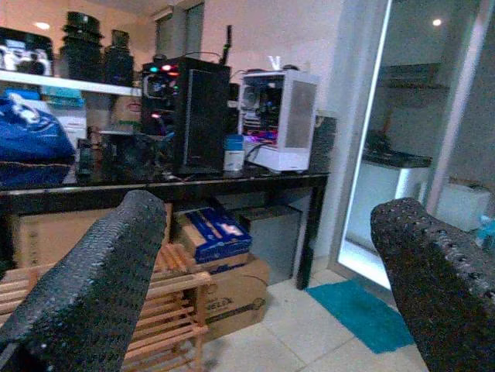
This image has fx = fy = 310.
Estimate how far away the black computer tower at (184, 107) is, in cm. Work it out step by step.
Actual size: about 37.4 cm
Endpoints: (181, 173), (187, 58)
Size in pixels = sqrt((187 - 181)^2 + (173 - 58)^2) = 115 px
Depth = focal length * actual size / size in pixels = 310 * 37.4 / 115 = 100.8 cm
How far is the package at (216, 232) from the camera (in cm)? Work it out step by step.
Actual size: about 26.7 cm
Endpoints: (175, 240), (242, 228)
Size in pixels = sqrt((242 - 175)^2 + (240 - 228)^2) = 68 px
Depth = focal length * actual size / size in pixels = 310 * 26.7 / 68 = 121.7 cm
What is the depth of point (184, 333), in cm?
94.9
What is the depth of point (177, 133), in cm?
103.4
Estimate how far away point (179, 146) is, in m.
1.050
